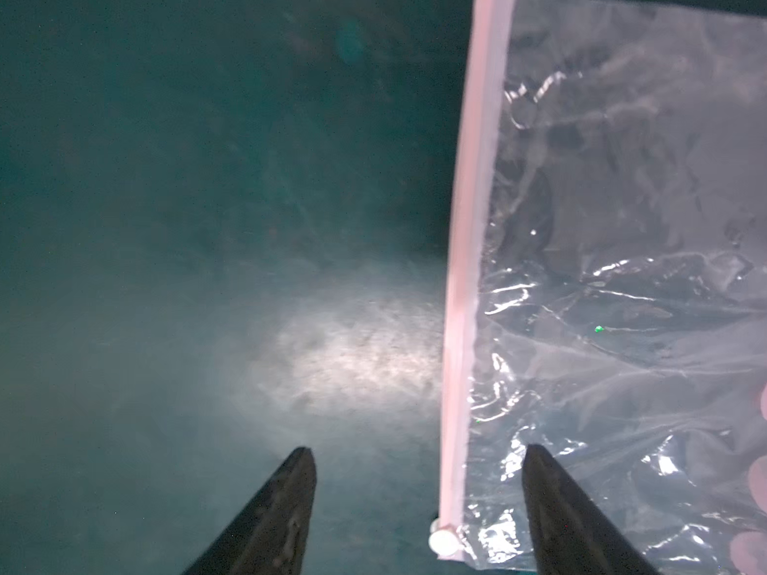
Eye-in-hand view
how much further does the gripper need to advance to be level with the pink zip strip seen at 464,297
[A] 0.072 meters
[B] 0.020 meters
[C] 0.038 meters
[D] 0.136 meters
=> A
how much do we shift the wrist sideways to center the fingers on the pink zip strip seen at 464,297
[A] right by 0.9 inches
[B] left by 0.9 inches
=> A
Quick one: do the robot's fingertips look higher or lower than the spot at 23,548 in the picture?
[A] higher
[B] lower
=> A
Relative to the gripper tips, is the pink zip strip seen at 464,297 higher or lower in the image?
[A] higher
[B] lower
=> A
